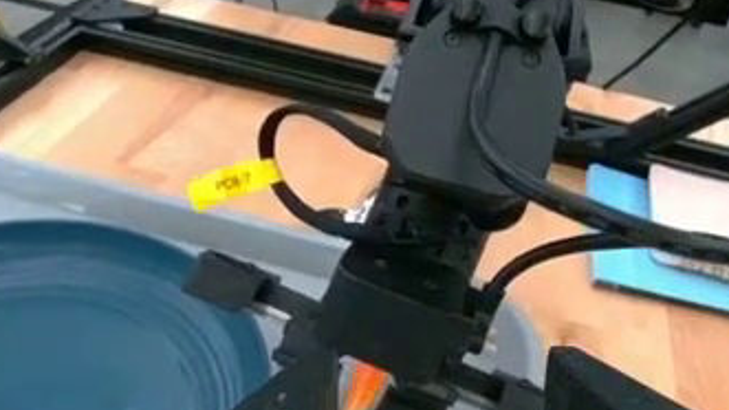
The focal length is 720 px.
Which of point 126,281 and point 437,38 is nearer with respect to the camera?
point 437,38

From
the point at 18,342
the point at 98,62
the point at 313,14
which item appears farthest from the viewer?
the point at 313,14

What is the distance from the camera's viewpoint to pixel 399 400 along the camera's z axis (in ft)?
1.014

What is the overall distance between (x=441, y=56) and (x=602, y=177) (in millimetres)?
392

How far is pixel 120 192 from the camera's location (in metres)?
0.481

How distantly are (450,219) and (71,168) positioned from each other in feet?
1.046

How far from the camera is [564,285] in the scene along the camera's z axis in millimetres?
503

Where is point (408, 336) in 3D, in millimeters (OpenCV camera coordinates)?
(17, 50, 266)

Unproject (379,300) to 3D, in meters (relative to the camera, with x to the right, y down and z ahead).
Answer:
(0.006, 0.037, 0.269)

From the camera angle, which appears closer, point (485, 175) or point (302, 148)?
point (485, 175)

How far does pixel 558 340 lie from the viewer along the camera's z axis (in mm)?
457

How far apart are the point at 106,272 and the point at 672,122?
468 millimetres

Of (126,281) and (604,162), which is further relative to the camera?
(604,162)

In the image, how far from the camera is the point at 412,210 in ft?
0.912

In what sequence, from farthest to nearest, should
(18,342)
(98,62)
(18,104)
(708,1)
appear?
(708,1), (98,62), (18,104), (18,342)

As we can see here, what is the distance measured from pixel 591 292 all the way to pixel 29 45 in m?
0.515

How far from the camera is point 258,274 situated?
0.320 meters

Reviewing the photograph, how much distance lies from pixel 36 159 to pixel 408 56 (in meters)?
0.383

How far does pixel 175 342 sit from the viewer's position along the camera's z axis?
39.7cm

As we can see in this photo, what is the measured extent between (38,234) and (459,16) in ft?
0.968

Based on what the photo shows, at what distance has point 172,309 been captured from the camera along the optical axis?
1.339 ft

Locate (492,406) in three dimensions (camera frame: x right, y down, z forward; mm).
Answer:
(56, 89, 308)

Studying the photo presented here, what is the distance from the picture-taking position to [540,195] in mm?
235
